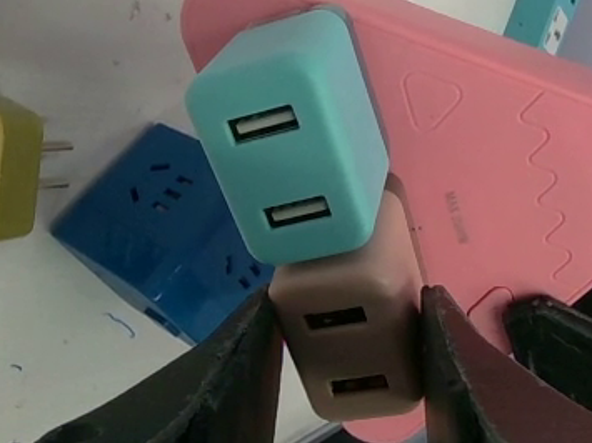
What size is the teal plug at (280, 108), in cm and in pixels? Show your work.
True span ≈ 4.6 cm
Endpoints: (256, 27), (326, 256)
Apparent span = √((326 − 256)² + (256 − 27)²) = 239 px
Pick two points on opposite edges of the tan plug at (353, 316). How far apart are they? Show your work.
True span ≈ 2.8 cm
Endpoints: (287, 340), (419, 293)
Apparent span = √((419 − 287)² + (340 − 293)²) = 140 px
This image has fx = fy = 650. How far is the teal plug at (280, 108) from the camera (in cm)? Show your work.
Depth = focal length × true span ÷ apparent span = 650 × 4.6 ÷ 239 = 12.5 cm
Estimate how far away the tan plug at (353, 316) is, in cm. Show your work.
Depth = focal length × true span ÷ apparent span = 650 × 2.8 ÷ 140 = 13.0 cm
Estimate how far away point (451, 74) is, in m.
0.145
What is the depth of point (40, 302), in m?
0.243
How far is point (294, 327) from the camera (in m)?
0.130
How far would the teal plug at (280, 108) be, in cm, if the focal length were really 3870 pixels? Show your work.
Depth = focal length × true span ÷ apparent span = 3870 × 4.6 ÷ 239 = 74.5 cm
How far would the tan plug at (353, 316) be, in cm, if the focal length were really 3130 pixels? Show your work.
Depth = focal length × true span ÷ apparent span = 3130 × 2.8 ÷ 140 = 62.6 cm
